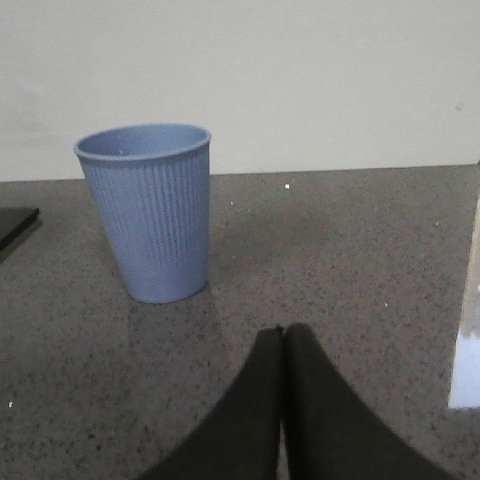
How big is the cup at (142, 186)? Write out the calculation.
Actual size ≈ 11.8 cm
Endpoints: (142, 125), (142, 301)
Size in the image = 301 − 125 = 176 px
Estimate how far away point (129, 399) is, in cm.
24.8
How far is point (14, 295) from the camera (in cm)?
34.3
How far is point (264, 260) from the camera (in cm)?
37.6
